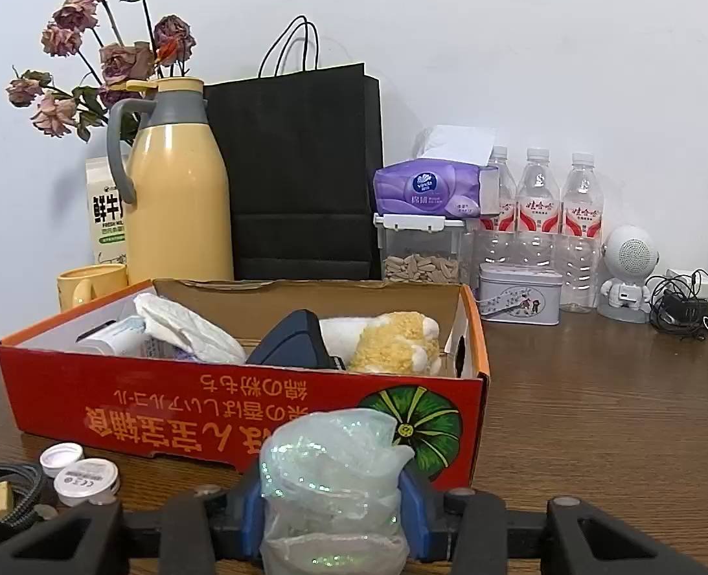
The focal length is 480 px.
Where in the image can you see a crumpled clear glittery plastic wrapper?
(331, 491)

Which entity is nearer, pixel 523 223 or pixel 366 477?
pixel 366 477

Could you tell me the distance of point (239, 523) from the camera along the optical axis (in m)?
0.09

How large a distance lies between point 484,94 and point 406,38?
0.14 metres

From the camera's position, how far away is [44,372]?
0.868 feet

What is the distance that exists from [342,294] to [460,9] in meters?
0.50

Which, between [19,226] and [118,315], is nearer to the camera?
[118,315]

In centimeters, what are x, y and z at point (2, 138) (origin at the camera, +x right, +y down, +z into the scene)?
(-81.9, -38.9, 88.2)

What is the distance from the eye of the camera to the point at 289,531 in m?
0.11

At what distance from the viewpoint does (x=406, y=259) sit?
0.60 meters

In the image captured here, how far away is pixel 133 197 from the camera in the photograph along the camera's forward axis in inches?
20.24

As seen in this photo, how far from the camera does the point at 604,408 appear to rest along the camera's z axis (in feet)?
1.10

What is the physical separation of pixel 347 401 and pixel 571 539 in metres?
0.17

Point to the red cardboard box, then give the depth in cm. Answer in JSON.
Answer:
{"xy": [179, 399], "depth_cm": 24.8}

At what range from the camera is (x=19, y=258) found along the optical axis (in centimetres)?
93.1

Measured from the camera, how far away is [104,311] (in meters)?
0.40

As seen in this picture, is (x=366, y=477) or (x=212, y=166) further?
(x=212, y=166)

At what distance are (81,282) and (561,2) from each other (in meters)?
0.77

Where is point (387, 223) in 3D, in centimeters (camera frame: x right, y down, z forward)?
(4.0, -7.9, 58.4)
